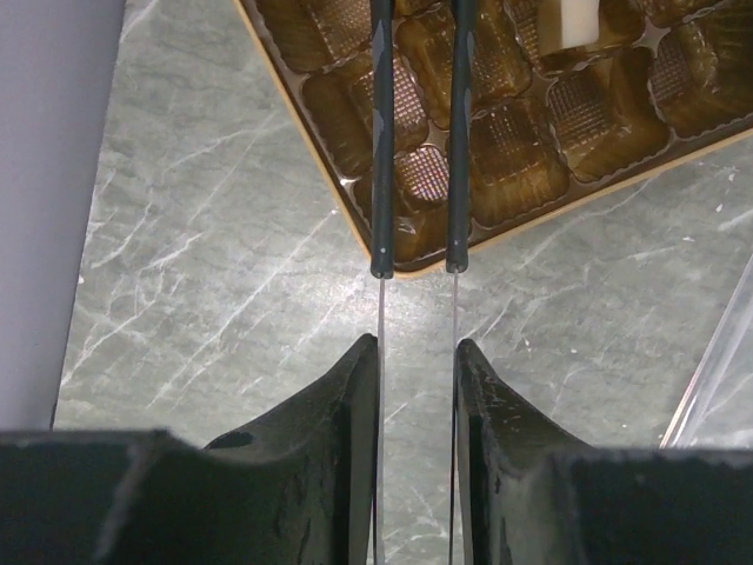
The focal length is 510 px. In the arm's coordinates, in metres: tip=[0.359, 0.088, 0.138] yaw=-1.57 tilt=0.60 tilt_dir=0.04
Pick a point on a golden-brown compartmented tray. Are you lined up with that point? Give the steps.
Golden-brown compartmented tray: pixel (600, 112)
Spot straight below the gripper: (437, 251)
Gap right in the picture: about 0.074 m
Gap up in the picture: about 0.070 m
Picture right, in the arm's axes = (cos(yaw), sin(yaw)) = (cos(-1.57), sin(-1.57)) = (0.001, -1.000)
Picture up, in the arm's axes = (-sin(yaw), cos(yaw)) = (1.000, 0.001)
Move = gap right * picture right + gap up * picture up = 0.074 * (0.001, -1.000) + 0.070 * (1.000, 0.001) = (0.070, -0.074) m
Target = tip + move = (0.359, 0.088) + (0.070, -0.074) = (0.429, 0.014) m
Distance to move = sqrt(0.070^2 + (-0.074)^2) = 0.102 m
Lined up (within 0.02 m)? 0.102 >= 0.02, so no
